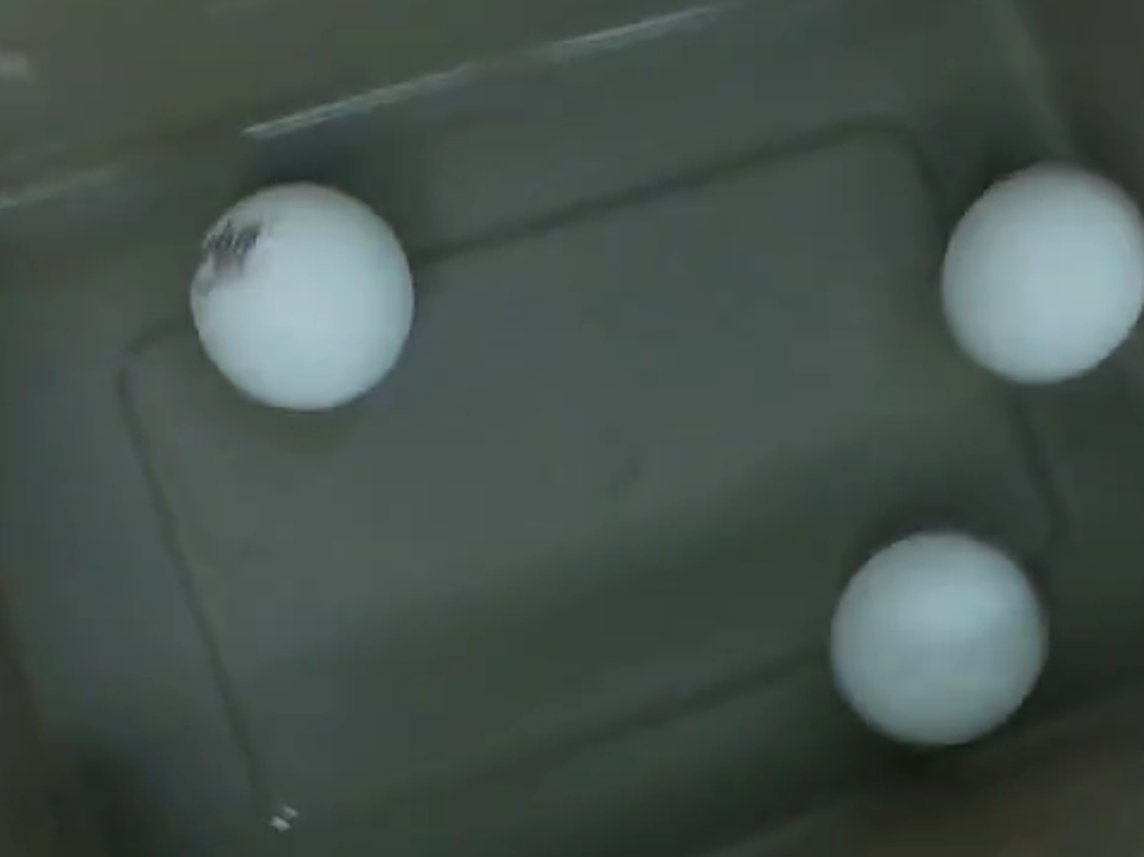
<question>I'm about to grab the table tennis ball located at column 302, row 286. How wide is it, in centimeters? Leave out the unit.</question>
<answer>4.0</answer>
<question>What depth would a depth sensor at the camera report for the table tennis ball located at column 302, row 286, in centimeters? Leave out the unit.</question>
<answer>38.5</answer>
